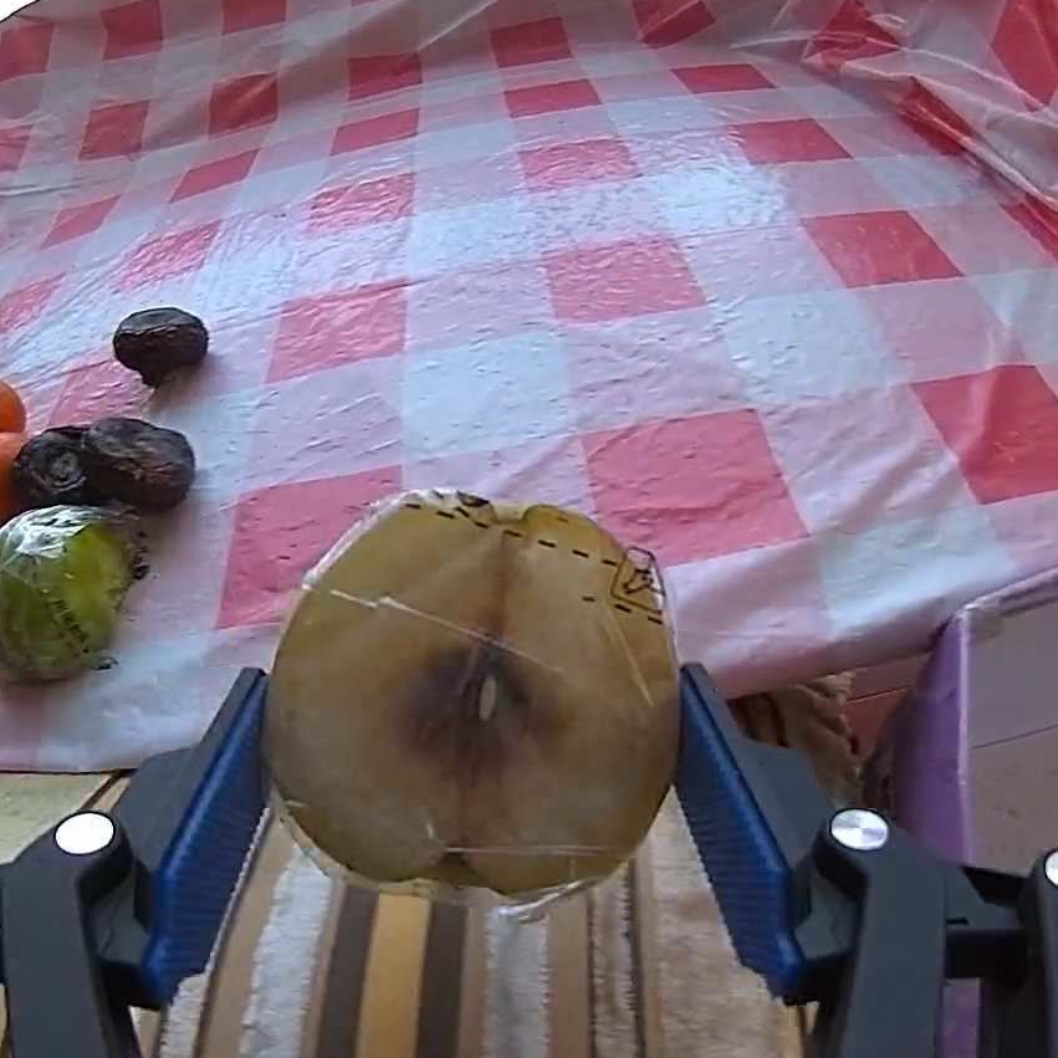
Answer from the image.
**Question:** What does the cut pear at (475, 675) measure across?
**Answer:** 58 millimetres

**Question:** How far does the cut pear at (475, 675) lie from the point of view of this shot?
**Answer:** 102 millimetres

